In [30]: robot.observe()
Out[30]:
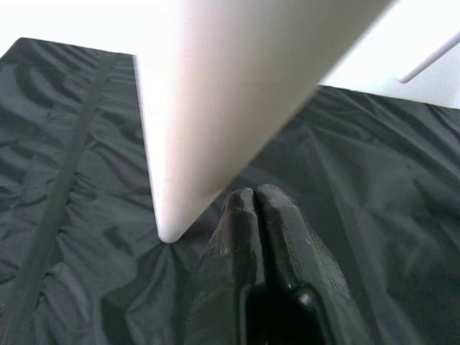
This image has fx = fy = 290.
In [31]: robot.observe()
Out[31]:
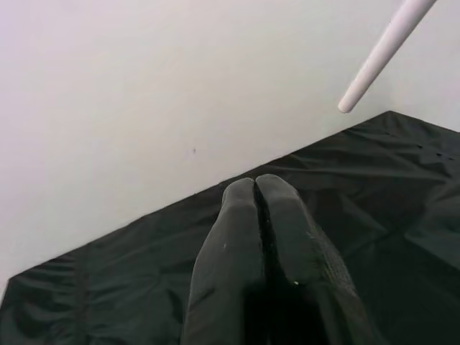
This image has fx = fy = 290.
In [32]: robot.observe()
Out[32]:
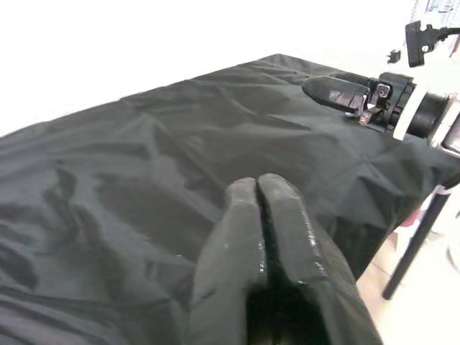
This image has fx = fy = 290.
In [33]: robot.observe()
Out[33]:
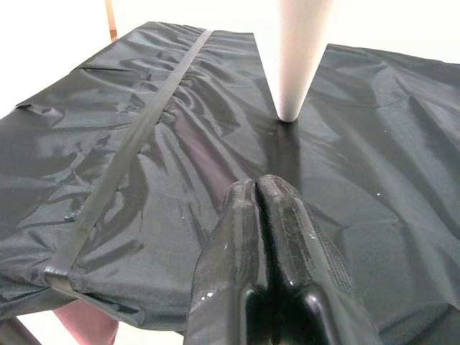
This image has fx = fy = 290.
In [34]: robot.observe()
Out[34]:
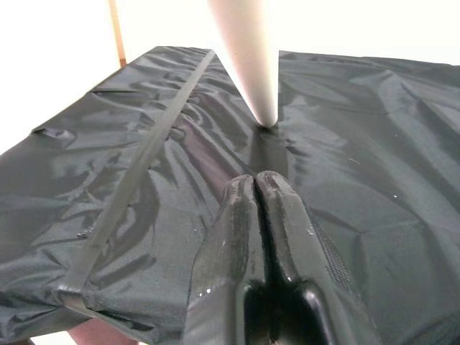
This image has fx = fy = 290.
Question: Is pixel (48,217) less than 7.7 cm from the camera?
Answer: no

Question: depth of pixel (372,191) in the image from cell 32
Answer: Looks like 33.2 cm.

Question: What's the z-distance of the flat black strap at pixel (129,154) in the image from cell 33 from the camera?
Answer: Around 20.7 cm.

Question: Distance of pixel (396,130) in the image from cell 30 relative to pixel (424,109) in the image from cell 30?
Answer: Estimated: 12.2 cm.

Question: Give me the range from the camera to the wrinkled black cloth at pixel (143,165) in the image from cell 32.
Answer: It's about 36.7 cm away.

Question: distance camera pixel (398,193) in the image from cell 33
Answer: The depth is 18.0 cm.

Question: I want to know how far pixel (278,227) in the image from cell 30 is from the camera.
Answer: Depth: 6.9 cm.

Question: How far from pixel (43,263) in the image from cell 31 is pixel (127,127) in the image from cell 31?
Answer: Just about 33.1 cm.

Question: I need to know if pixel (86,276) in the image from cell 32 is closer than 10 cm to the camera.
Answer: no

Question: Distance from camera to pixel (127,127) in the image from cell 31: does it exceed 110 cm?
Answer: no

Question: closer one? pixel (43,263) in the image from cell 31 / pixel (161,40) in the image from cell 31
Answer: Closer: pixel (161,40) in the image from cell 31

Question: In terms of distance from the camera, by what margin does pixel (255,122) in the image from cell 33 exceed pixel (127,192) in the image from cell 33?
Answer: My estimate is 5.8 cm.

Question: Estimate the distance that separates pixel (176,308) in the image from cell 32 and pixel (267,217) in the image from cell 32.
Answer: The distance is about 19.1 cm.

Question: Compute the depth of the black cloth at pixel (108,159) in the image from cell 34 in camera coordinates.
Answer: Around 22.0 cm.

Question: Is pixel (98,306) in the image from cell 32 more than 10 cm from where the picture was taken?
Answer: yes

